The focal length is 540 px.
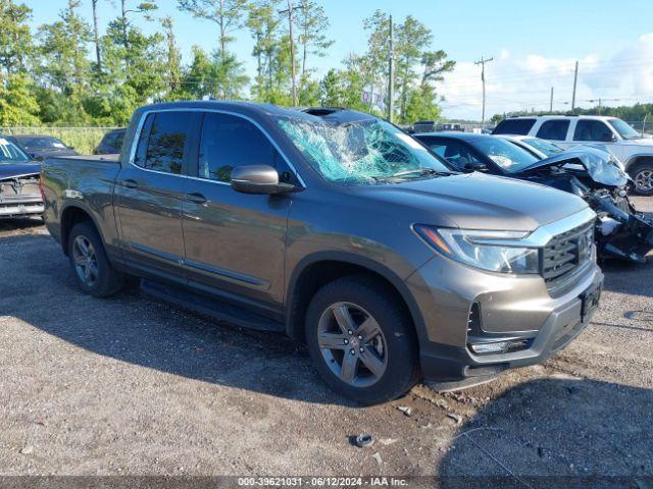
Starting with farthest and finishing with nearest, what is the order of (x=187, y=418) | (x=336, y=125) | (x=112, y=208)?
1. (x=112, y=208)
2. (x=336, y=125)
3. (x=187, y=418)

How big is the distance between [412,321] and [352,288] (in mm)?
411

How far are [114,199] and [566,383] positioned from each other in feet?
13.2

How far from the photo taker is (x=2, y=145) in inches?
392

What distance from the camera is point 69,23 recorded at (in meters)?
41.2

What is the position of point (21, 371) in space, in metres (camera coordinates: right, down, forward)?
(-2.22, 0.93, 3.98)

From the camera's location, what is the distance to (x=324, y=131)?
397 centimetres

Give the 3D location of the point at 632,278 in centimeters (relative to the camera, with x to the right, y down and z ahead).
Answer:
(351, 39, 625)

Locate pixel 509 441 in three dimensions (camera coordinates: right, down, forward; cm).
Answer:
(103, 111, 307)

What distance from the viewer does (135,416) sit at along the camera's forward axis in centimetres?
336

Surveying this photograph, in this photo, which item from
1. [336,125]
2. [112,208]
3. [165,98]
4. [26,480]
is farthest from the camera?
[165,98]

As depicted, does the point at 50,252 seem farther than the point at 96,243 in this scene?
Yes

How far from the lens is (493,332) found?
9.60 feet

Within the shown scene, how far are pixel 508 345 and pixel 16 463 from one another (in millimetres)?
2725

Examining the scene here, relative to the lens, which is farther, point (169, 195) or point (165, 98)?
point (165, 98)

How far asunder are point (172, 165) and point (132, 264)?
1.11 metres

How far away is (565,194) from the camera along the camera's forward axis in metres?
3.69

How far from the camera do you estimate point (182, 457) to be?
2943 mm

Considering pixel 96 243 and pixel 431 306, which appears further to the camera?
pixel 96 243

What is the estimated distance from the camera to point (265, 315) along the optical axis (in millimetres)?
3883

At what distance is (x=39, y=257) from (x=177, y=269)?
13.3ft

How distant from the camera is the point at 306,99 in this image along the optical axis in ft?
125

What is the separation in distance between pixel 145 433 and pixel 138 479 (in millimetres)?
437
